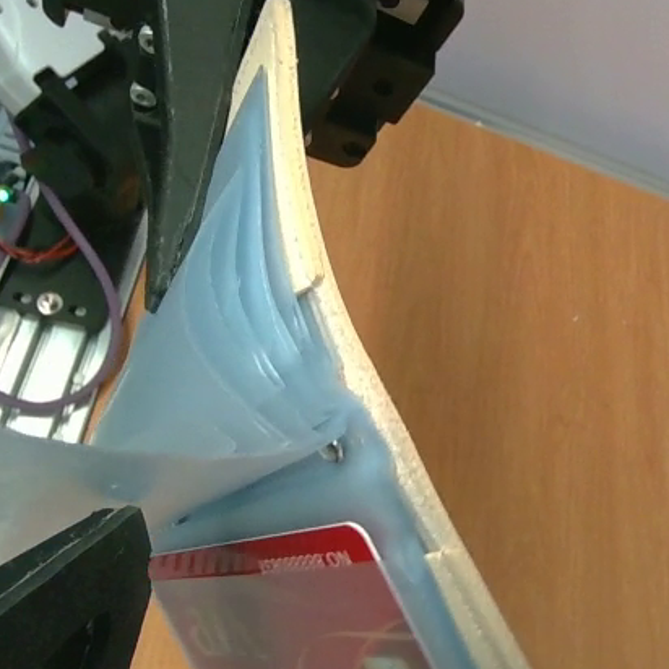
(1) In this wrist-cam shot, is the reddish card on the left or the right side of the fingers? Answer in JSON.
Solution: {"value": "left"}
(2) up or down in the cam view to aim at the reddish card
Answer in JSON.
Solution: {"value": "down"}
